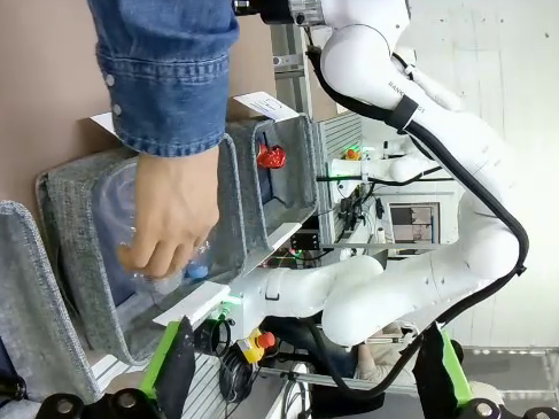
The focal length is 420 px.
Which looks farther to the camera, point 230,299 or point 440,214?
point 440,214

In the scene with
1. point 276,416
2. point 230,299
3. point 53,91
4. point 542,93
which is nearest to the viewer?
point 53,91

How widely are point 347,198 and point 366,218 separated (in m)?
0.488

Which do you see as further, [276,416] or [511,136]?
[511,136]

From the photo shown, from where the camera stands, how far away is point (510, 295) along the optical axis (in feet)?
10.603

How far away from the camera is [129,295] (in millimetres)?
529

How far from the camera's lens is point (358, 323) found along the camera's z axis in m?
0.796

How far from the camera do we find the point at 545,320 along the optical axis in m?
3.133

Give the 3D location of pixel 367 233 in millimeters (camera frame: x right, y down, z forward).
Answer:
(567, 151, 2630)

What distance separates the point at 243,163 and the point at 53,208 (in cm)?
33.7

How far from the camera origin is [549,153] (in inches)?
111.73

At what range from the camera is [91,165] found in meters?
0.410

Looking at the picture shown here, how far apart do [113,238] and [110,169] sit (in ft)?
0.485

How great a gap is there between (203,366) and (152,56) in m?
0.861

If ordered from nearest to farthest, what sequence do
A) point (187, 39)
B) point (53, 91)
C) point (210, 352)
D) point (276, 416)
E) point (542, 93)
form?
point (187, 39) → point (53, 91) → point (210, 352) → point (276, 416) → point (542, 93)

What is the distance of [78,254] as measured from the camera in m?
0.383

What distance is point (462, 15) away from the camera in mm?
2864

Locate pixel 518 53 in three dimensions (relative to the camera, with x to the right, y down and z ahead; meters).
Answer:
(1.872, -1.254, 2.755)

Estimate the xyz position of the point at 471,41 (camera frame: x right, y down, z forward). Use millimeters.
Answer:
(1514, -1347, 2893)

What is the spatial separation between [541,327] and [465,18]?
2.753m

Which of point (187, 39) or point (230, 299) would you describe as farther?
point (230, 299)

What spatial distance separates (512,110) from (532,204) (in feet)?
2.566

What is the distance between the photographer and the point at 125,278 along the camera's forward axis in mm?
524
